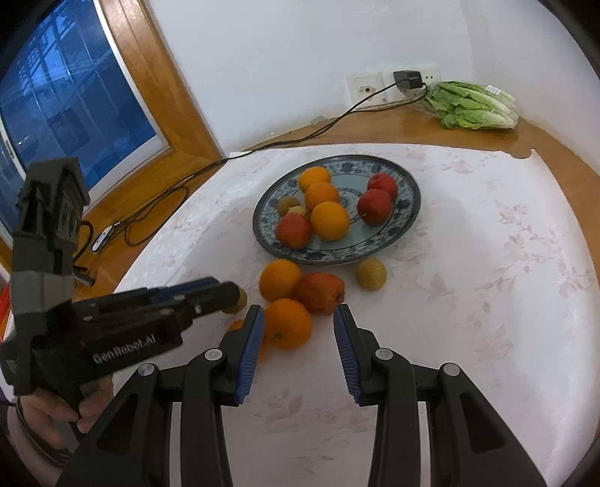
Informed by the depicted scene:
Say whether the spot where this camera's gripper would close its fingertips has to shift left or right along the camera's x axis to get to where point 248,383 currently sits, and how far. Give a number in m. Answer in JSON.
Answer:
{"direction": "left", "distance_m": 0.020}

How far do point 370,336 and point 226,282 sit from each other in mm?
108

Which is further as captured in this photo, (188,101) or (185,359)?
(188,101)

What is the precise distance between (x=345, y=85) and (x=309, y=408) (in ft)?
1.875

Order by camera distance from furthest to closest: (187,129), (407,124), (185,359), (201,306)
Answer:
(187,129) → (407,124) → (185,359) → (201,306)

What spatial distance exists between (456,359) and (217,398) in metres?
0.142

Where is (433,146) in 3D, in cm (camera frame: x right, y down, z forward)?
(19.9, -15.7, 27.7)

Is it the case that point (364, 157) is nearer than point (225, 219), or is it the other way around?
point (364, 157)

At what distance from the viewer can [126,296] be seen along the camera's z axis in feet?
0.457

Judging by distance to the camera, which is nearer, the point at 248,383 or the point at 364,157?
the point at 248,383

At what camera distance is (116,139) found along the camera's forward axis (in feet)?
1.852

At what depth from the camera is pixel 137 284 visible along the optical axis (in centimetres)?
27.2

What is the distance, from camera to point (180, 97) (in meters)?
0.361

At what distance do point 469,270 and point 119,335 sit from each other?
0.226 m

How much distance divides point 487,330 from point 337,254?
13.8 cm

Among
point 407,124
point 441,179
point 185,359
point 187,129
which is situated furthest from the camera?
point 187,129

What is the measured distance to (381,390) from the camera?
65 millimetres

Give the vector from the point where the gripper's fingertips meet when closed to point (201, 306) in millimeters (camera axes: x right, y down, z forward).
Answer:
(-63, -2, 6)

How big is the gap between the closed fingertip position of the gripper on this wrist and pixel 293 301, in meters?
0.025

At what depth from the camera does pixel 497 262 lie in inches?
5.51

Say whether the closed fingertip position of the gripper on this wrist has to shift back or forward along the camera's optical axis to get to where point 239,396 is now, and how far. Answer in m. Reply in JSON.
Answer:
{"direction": "back", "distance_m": 0.064}

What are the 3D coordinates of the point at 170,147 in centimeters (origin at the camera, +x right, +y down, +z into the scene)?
(-30.6, -24.8, 44.5)

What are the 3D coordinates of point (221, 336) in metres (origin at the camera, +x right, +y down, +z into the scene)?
(-0.068, 0.072, 0.182)

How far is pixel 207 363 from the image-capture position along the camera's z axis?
0.070 metres

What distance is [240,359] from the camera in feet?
0.249

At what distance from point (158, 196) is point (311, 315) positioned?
0.527m

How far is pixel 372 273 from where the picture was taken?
0.524 feet
